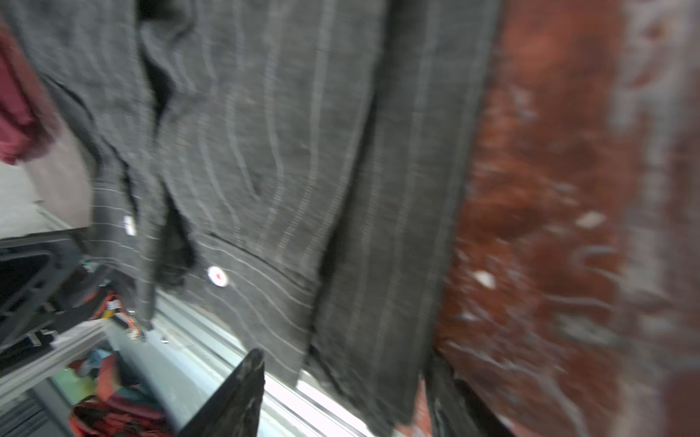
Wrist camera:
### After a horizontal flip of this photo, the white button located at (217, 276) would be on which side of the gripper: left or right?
right

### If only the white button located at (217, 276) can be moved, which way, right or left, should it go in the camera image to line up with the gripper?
right

